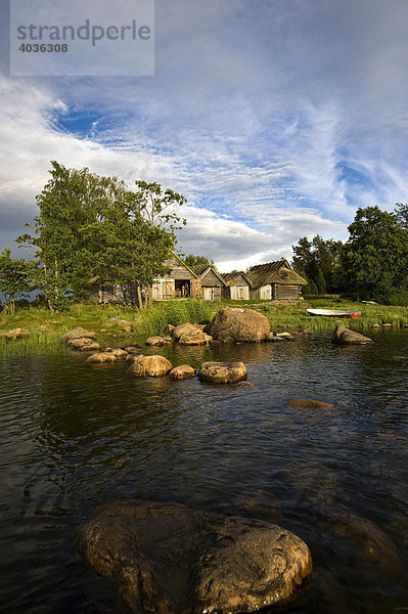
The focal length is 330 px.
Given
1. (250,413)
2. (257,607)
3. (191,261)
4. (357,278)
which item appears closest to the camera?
(257,607)

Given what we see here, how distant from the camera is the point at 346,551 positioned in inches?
130

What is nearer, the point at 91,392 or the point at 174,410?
the point at 174,410

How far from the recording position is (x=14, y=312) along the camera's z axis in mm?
27188

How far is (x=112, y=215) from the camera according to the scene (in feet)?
101

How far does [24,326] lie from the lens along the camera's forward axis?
23.1m

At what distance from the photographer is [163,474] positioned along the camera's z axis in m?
4.89

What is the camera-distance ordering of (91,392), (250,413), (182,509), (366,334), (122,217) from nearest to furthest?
(182,509) < (250,413) < (91,392) < (366,334) < (122,217)

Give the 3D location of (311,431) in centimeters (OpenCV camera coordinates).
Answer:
(201, 233, 626)

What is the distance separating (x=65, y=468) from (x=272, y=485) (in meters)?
3.11

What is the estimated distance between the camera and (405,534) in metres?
3.54

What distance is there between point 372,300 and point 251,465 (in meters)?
49.1

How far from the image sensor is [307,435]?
19.9 ft

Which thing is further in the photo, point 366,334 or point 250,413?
point 366,334

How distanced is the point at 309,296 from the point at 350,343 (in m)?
40.8

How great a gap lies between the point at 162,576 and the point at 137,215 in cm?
2982

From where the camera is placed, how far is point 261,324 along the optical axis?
65.1 ft

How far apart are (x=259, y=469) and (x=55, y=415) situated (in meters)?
4.84

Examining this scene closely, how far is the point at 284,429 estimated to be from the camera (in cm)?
639

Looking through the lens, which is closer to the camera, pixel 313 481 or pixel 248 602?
pixel 248 602

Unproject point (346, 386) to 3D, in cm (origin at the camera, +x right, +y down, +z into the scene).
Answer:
(404, 225, 951)

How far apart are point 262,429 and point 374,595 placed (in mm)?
3650

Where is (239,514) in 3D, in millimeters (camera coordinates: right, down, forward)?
(417, 2415, 3900)
